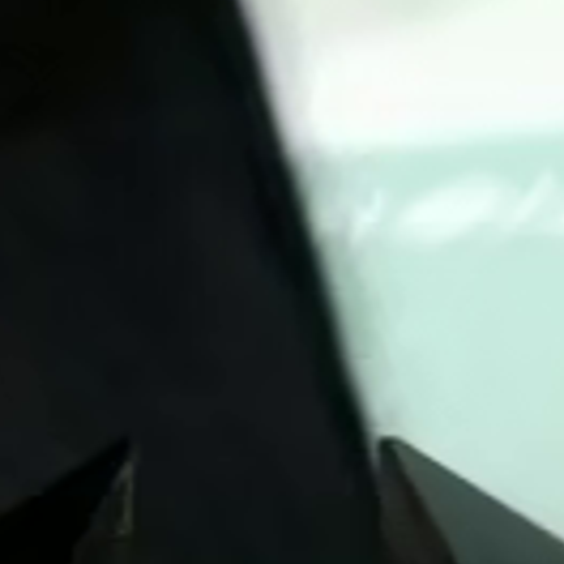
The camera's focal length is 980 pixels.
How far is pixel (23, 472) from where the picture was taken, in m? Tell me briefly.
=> The distance between the lens and pixel (23, 472) is 0.334 meters.
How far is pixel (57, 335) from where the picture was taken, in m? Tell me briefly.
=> The distance between the lens and pixel (57, 335) is 0.295 meters.
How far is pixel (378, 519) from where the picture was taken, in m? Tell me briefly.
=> The distance between the lens and pixel (378, 519) is 0.270 meters.
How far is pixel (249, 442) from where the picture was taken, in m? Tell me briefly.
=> The distance between the lens and pixel (249, 442) is 0.278 meters.
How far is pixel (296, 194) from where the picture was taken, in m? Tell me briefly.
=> The distance between the lens and pixel (296, 194) is 0.233 meters.
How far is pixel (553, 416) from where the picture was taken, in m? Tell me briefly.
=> The distance between the lens and pixel (553, 416) is 0.229 meters.
